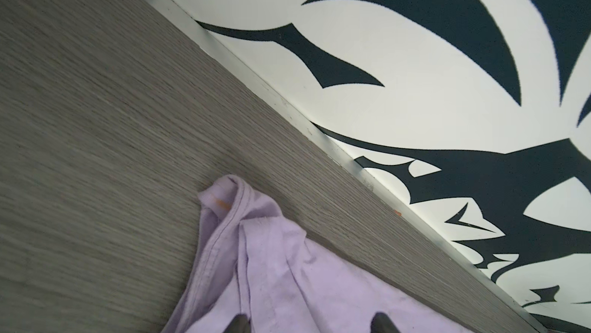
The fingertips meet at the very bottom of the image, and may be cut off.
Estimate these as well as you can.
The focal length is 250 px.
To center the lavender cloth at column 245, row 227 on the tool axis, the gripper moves 45 mm left and 23 mm down.
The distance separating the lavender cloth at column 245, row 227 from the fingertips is 108 mm.
